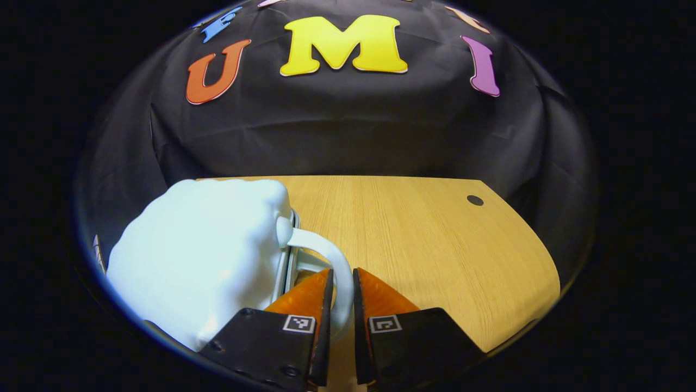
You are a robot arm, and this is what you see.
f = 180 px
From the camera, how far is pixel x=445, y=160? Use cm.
Around 48.3 centimeters
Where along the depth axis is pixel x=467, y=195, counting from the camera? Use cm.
Around 40.8 centimeters
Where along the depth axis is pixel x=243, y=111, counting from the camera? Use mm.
Around 398 millimeters
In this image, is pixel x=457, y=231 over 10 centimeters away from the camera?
Yes
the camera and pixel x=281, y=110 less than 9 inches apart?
No
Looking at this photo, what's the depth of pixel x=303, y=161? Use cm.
Around 50.5 centimeters
